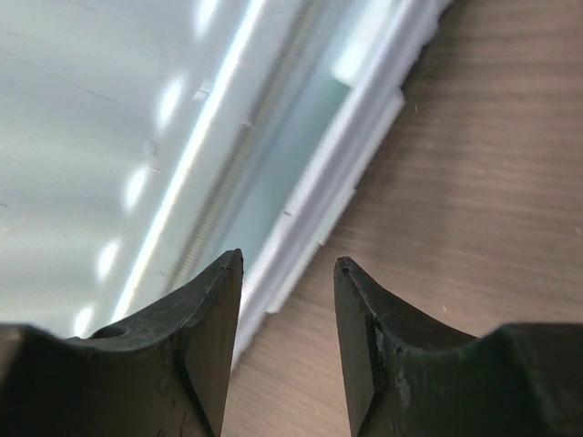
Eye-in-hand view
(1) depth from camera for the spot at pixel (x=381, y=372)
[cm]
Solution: about 6.9 centimetres
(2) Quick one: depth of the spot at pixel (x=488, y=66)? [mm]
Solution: about 215 millimetres
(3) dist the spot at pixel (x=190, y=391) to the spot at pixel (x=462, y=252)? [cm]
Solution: about 18.6 centimetres
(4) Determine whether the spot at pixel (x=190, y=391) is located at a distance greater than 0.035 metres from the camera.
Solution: yep
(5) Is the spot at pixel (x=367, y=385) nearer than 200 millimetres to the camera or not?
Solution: yep
